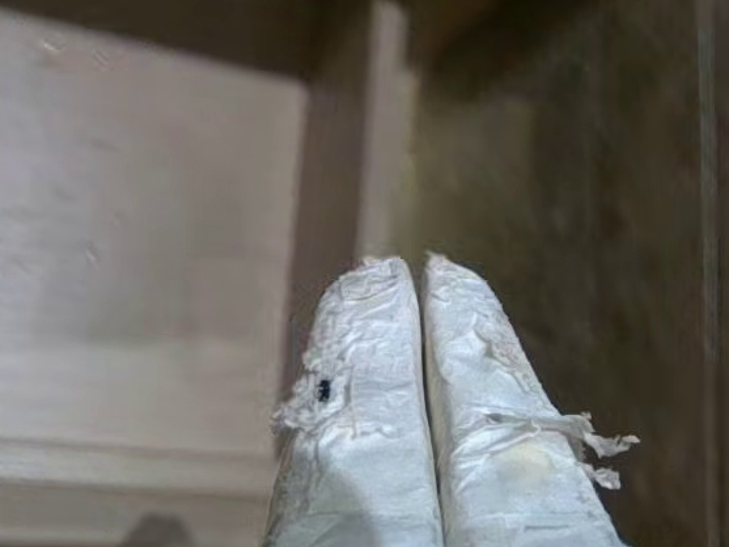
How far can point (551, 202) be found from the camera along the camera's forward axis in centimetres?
51.0

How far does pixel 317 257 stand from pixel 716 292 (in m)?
0.24

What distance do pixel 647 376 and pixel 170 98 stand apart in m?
0.34

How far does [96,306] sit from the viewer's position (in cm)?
51.1

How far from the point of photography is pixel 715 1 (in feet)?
1.42

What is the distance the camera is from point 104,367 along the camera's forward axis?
0.51 metres

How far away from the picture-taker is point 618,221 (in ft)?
1.51

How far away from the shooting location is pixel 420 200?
647 millimetres

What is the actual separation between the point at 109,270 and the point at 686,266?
0.33 metres

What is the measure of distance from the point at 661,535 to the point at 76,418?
33.0 cm

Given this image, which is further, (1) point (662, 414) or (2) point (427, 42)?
(2) point (427, 42)

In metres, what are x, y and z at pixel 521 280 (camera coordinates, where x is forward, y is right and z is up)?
(0.522, 0.096, -0.005)

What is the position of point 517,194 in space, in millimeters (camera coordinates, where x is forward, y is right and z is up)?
(540, 96, 48)

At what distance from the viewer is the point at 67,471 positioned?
0.49m

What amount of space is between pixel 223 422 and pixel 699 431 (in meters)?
0.28

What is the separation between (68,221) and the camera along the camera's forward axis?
1.676ft

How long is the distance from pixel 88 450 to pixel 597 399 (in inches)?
11.58

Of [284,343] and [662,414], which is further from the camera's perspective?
[284,343]

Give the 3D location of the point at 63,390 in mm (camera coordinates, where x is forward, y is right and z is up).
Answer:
(494, -178, -70)

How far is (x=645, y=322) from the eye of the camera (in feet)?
1.42
